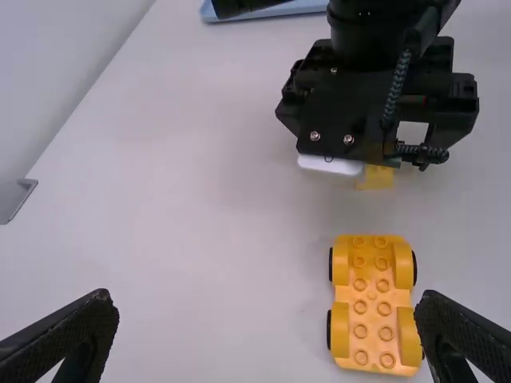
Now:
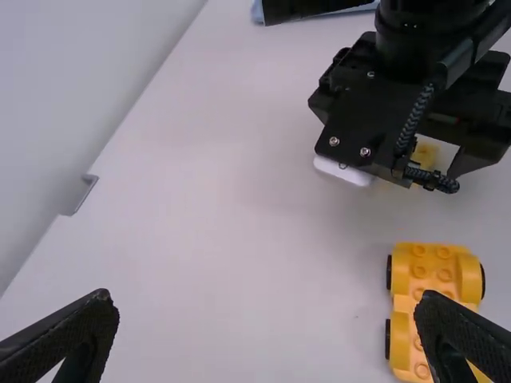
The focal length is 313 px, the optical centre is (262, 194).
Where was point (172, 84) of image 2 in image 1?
[119, 83]
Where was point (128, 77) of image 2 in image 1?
[71, 76]
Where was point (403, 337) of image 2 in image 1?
[341, 326]
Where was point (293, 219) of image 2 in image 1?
[240, 216]
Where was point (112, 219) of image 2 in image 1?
[53, 225]
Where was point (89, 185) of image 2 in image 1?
[27, 190]
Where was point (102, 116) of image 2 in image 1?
[42, 117]
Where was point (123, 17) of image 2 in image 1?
[62, 11]
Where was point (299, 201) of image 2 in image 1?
[246, 199]
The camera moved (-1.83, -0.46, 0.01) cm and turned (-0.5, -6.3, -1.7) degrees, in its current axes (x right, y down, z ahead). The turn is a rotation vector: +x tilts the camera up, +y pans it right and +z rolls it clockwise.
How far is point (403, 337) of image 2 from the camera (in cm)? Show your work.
Same point in image 1: (341, 326)
Lens distortion: small
With the camera's turn undone = (341, 326) rotated by (0.5, 6.3, 1.7) degrees = (374, 330)
Disparity in x = 374 - 403 = -29 px
Pixels from centre = 374 - 262 = 112 px
Depth = (focal length * move right - pixels from centre * move ahead) / disparity = (313 * (-1.83) - 112 * 0.01) / (-29) = (-572.79 - 1.12) / (-29) = -573.91 / (-29) = 19.8 cm
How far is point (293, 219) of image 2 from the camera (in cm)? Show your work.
Same point in image 1: (240, 216)
Lens distortion: small
With the camera's turn undone = (240, 216) rotated by (0.5, 6.3, 1.7) degrees = (274, 213)
Disparity in x = 274 - 293 = -19 px
Pixels from centre = 274 - 262 = 12 px
Depth = (focal length * move right - pixels from centre * move ahead) / disparity = (313 * (-1.83) - 12 * 0.01) / (-19) = (-572.79 - 0.12) / (-19) = -572.91 / (-19) = 30.2 cm
